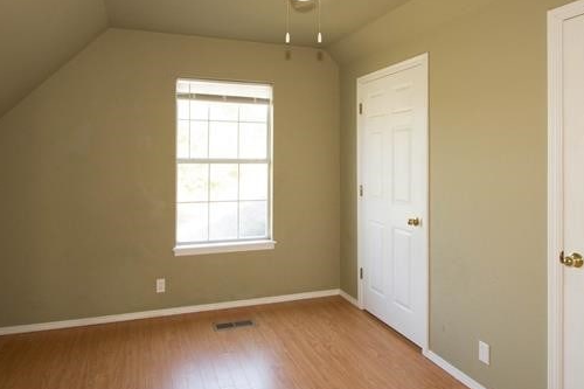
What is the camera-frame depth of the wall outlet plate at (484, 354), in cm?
250.2
